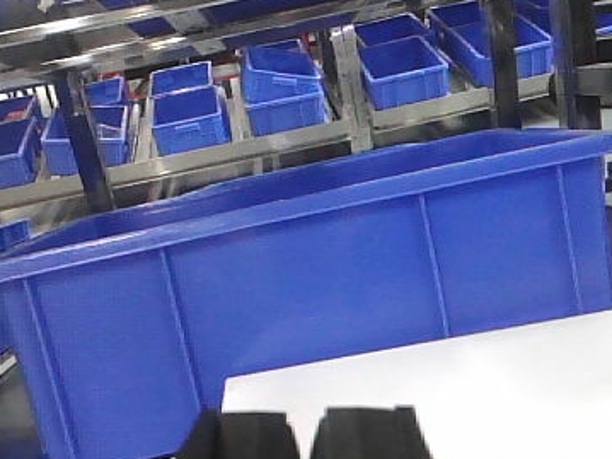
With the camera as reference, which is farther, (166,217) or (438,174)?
(166,217)

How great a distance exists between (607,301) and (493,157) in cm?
14.1

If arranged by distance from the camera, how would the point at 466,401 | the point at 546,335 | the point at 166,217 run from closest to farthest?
1. the point at 466,401
2. the point at 546,335
3. the point at 166,217

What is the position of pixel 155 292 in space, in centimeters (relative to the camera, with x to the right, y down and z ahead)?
(-10.8, 4.6, 60.4)

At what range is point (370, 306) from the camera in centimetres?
61.6

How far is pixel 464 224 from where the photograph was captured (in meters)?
0.61

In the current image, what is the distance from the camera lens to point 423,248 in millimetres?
609

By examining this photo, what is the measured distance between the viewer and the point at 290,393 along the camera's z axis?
22.26 inches

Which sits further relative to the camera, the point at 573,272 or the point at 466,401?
the point at 573,272

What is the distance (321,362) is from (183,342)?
0.332ft

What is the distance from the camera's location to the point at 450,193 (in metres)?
0.60

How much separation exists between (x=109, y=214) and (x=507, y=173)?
503mm

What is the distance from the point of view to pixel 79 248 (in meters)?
0.59

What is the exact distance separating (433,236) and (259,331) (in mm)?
144

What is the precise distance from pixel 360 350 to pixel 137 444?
18.1cm

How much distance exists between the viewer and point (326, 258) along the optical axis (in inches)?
23.88

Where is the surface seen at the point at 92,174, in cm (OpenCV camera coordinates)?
(-32.5, -8.3, 128.6)

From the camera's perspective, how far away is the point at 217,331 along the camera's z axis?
24.10 inches

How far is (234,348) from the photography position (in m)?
0.61

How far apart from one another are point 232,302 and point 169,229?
70 millimetres

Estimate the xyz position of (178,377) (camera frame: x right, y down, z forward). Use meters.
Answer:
(-0.094, 0.109, 0.617)

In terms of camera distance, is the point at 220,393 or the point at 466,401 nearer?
the point at 466,401

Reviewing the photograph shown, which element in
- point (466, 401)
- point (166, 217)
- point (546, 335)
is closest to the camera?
point (466, 401)
